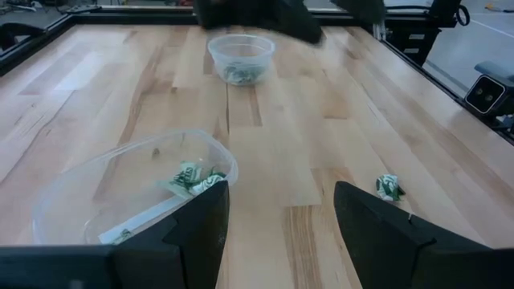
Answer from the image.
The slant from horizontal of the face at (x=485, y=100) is 86 deg.
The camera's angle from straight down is 49 deg.
